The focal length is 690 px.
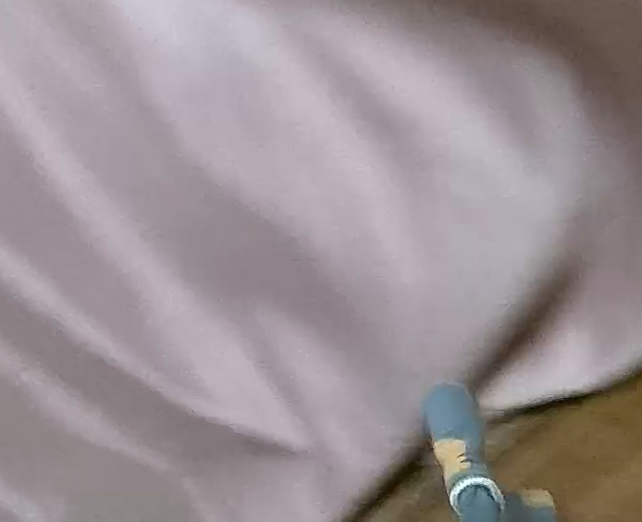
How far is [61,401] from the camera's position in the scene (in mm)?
403

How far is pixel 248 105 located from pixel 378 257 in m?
0.10

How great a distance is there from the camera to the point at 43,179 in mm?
372

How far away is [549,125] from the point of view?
30.7 cm

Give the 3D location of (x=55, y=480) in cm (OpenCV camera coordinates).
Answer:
(-17.5, 12.8, 40.3)

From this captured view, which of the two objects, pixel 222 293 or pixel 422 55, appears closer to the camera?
pixel 422 55

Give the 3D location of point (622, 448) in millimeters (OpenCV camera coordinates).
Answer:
(164, 100, 341)

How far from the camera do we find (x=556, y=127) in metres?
0.31

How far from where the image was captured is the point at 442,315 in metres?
0.35

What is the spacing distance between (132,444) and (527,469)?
250 millimetres

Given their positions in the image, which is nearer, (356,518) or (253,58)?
(253,58)

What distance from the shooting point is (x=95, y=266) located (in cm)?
38.3

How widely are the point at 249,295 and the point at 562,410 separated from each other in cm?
20.1

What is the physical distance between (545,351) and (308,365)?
136 millimetres

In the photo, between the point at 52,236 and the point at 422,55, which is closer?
the point at 422,55

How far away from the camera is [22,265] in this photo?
1.220 feet

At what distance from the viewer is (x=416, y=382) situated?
37.1 cm

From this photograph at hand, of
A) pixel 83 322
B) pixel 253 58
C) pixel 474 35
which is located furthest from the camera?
pixel 83 322

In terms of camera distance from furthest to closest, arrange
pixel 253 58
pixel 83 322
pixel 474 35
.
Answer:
pixel 83 322, pixel 253 58, pixel 474 35

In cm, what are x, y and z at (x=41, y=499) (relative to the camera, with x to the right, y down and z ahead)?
(-18.4, 13.8, 39.6)

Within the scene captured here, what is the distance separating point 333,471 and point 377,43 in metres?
0.25

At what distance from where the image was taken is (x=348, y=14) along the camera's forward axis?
31.7 cm

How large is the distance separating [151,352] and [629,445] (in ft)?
0.91
